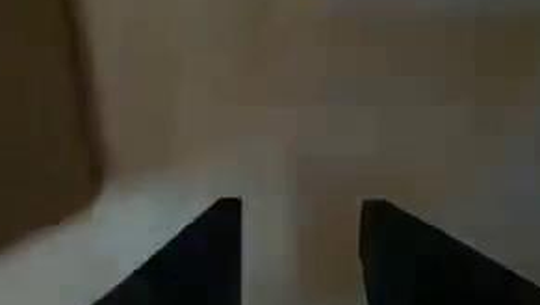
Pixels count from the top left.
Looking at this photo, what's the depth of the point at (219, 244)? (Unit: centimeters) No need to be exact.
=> 8 cm
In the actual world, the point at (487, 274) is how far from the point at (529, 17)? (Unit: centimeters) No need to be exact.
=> 8 cm
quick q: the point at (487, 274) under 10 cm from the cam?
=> yes
